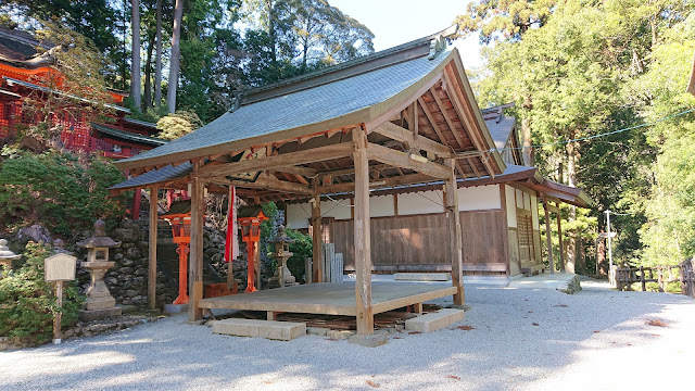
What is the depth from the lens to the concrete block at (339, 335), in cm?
561.7
